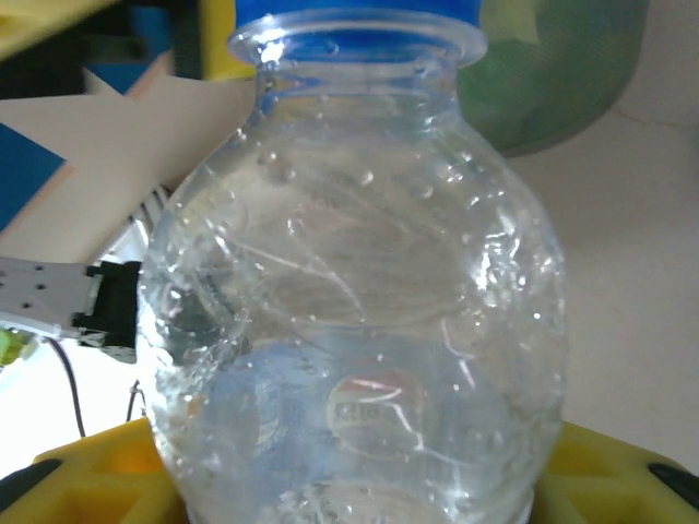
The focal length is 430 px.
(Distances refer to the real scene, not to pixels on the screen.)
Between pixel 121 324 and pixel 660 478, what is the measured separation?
40.5 cm

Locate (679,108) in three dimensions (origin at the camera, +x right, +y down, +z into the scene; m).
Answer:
(0.270, -0.125, 0.345)

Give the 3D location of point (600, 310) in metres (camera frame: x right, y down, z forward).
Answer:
(0.188, 0.036, 0.316)

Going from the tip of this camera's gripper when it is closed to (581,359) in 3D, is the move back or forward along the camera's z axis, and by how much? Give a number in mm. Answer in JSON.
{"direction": "forward", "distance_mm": 216}

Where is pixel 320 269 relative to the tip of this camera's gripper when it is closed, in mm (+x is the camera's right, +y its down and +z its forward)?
(-5, -33, -30)

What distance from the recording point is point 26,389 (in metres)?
0.662

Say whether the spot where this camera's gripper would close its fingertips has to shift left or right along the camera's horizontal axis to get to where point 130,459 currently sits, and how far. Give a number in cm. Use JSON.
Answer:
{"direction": "left", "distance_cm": 3.7}

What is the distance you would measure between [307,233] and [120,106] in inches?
25.60

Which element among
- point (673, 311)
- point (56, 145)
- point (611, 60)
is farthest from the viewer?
point (56, 145)

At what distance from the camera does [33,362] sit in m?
0.683

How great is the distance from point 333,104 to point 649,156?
371 mm

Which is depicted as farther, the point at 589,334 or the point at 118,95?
the point at 118,95

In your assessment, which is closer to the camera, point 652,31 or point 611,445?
point 611,445

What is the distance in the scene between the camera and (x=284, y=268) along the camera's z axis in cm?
6.5

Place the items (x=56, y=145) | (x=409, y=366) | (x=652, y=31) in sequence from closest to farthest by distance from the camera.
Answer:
(x=409, y=366) → (x=652, y=31) → (x=56, y=145)

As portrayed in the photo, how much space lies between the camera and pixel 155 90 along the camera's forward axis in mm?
605

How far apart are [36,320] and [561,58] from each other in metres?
0.456

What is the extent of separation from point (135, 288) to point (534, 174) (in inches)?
14.98

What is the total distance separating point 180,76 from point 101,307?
0.302m

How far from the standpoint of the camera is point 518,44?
279 mm

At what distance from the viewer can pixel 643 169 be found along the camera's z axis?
0.340 m

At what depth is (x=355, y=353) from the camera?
0.200 ft

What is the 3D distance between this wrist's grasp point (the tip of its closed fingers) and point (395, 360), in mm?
39

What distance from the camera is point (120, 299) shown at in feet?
1.272

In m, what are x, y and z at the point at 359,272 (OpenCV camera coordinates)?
(0.002, 0.002, 0.063)

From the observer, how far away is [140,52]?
14.6 cm
